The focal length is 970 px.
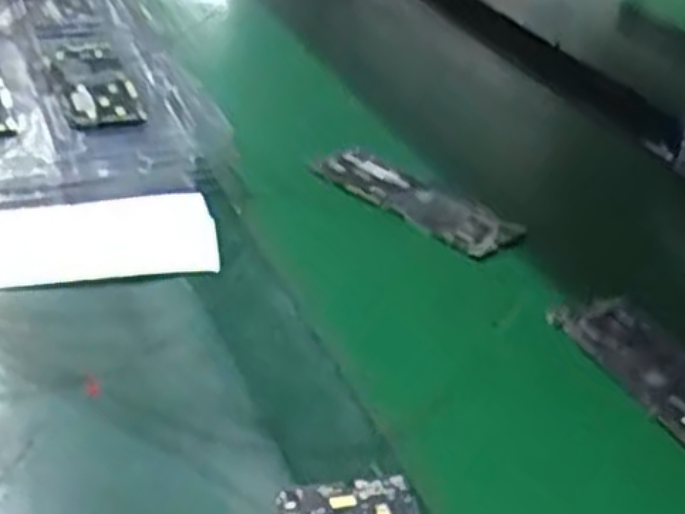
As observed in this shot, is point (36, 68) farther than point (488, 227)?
Yes

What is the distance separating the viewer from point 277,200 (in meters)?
0.53

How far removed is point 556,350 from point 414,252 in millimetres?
101

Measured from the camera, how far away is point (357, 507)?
314 mm

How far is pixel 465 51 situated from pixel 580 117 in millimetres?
169

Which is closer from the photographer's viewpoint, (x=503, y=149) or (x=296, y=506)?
(x=296, y=506)

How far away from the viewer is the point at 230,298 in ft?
1.39

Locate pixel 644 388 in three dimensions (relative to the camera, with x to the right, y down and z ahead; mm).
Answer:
(129, 56, 408)

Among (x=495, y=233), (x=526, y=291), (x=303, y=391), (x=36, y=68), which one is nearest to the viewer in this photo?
(x=303, y=391)

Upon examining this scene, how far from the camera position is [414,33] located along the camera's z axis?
0.89m

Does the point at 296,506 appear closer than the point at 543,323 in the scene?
Yes

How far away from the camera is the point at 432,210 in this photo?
0.54 m

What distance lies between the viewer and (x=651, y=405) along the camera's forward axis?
397mm

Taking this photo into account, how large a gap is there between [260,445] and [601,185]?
39.5 centimetres

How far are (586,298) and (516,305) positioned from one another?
0.03 meters

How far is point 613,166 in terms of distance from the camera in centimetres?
65.9

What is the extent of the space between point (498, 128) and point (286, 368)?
1.486 feet

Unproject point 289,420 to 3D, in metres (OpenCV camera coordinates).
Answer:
(-0.019, 0.060, 0.352)

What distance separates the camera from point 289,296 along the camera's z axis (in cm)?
42.9

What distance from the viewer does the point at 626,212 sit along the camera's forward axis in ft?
2.08

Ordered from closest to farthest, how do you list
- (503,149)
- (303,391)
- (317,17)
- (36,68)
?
(303,391), (36,68), (503,149), (317,17)

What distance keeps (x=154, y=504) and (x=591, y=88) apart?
518 mm

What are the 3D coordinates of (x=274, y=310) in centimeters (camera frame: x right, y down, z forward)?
(-2.9, 2.3, 41.6)
